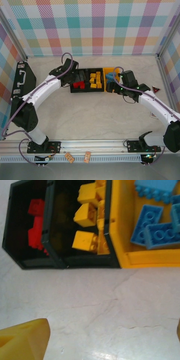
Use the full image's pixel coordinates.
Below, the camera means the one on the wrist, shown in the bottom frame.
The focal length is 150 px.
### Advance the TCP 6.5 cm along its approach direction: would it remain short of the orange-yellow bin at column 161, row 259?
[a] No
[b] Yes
b

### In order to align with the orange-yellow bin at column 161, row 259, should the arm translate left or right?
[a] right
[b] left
a

